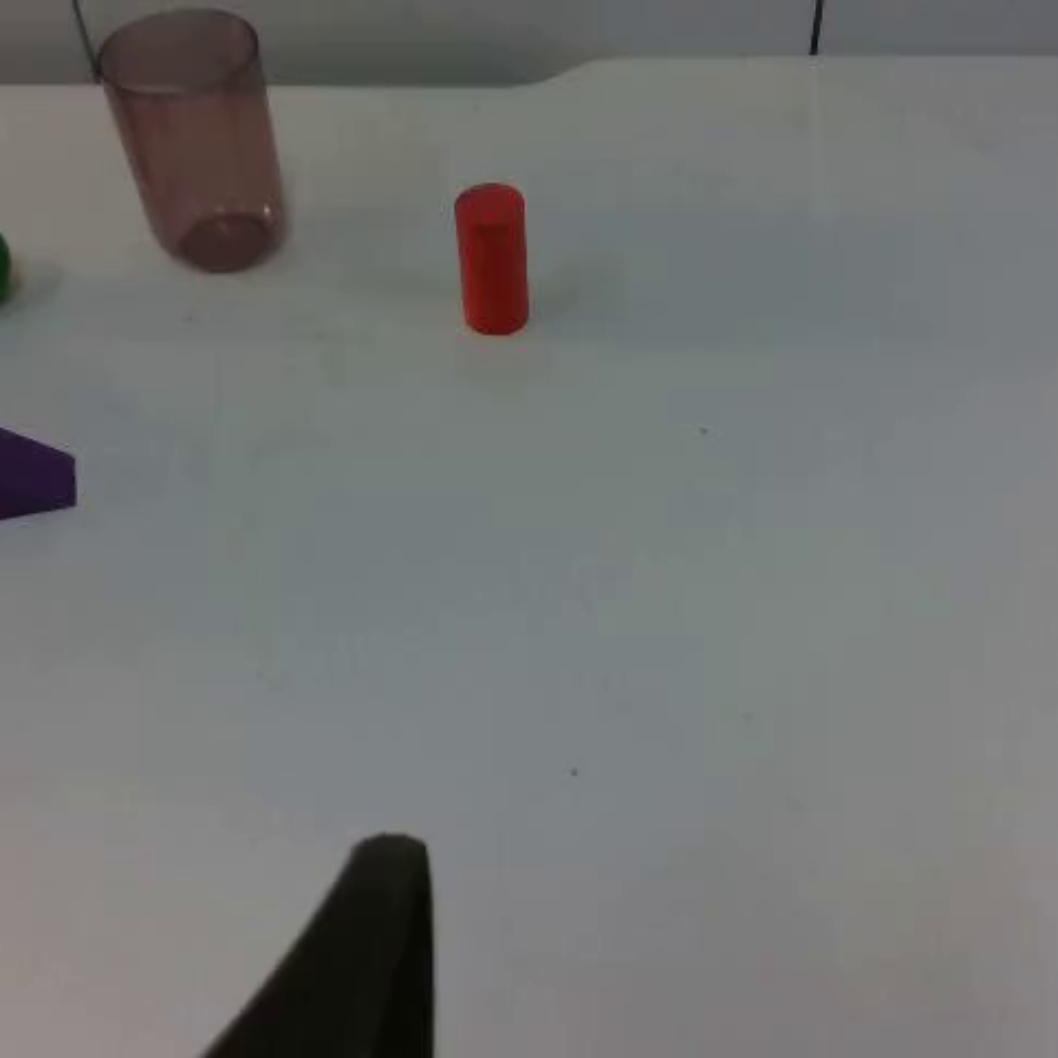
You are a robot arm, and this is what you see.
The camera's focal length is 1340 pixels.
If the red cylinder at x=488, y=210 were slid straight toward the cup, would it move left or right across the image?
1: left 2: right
1
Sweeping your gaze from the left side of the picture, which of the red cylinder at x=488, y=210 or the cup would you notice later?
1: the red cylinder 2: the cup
1
